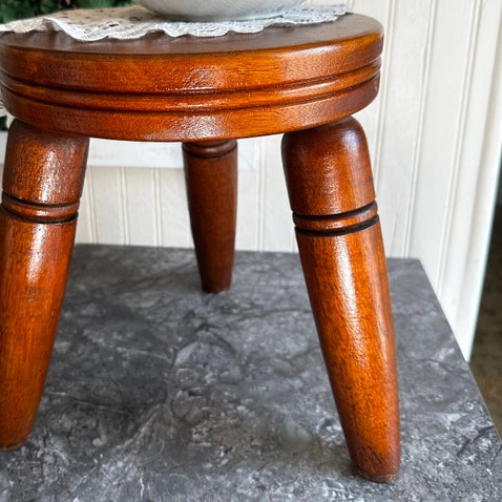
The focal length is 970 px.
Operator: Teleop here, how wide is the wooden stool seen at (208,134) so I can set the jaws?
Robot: 24 cm
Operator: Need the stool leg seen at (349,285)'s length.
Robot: 23 cm
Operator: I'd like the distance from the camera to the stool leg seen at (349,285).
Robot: 61 cm
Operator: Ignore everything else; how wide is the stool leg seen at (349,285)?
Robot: 5 cm
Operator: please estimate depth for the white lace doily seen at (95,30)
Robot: 62 cm
